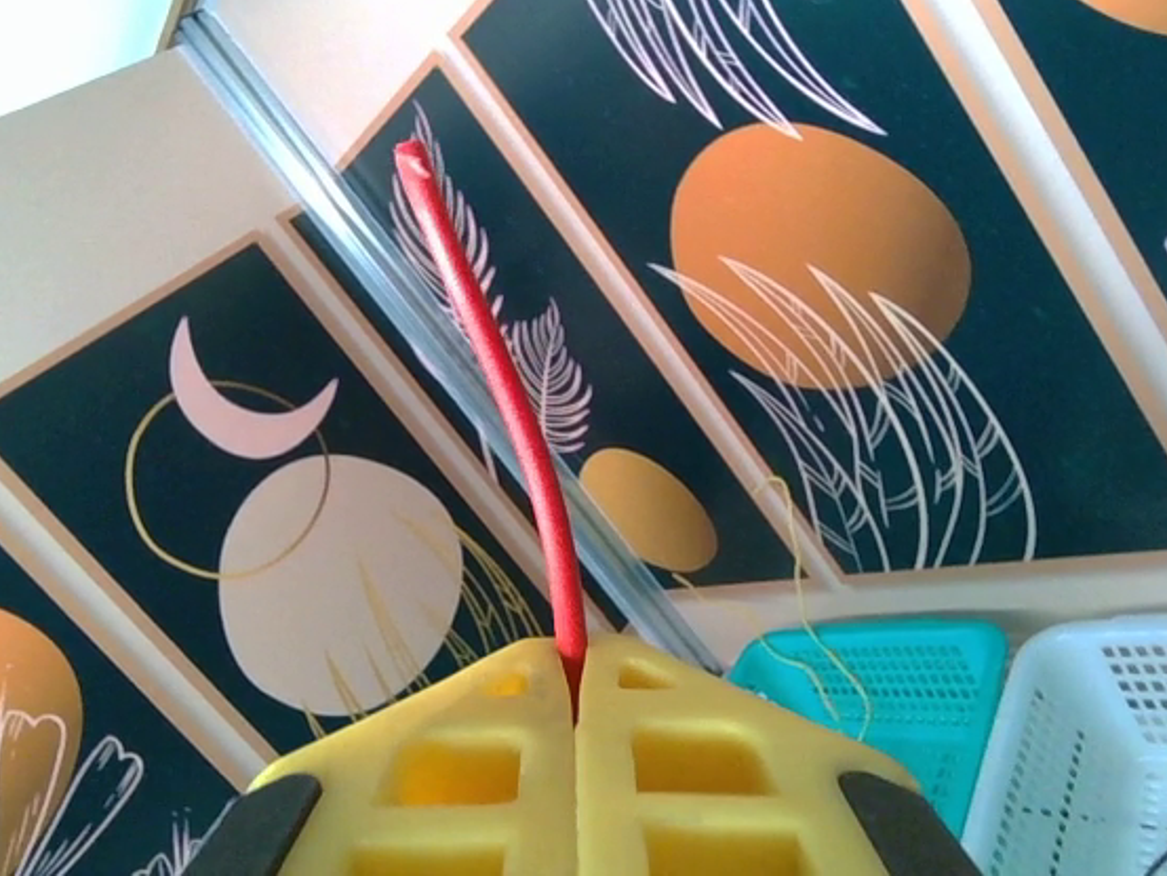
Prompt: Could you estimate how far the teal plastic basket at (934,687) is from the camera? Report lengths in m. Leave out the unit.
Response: 0.708

